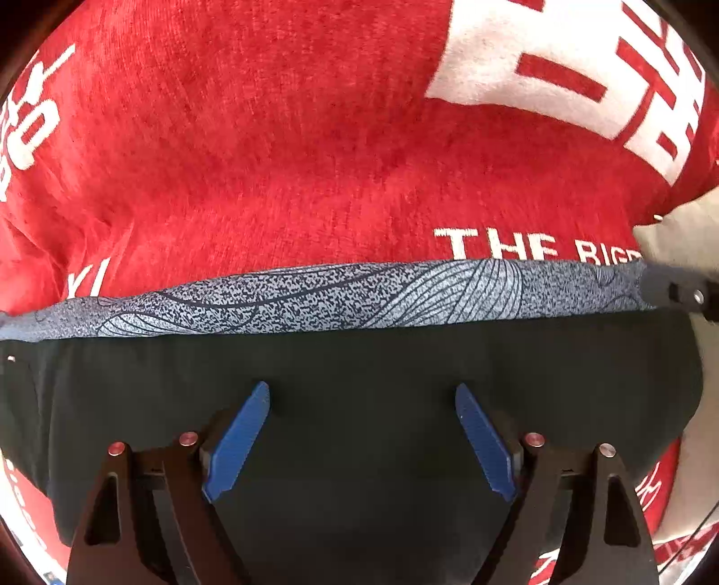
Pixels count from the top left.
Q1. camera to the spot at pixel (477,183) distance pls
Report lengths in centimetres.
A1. 16.2

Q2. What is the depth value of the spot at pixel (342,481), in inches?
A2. 4.3

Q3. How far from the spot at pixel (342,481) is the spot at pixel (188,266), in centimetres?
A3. 15.5

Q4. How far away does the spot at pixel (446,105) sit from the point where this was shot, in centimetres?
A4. 11.8

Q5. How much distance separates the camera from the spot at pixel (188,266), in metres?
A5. 0.155

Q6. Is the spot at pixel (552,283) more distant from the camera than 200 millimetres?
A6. no

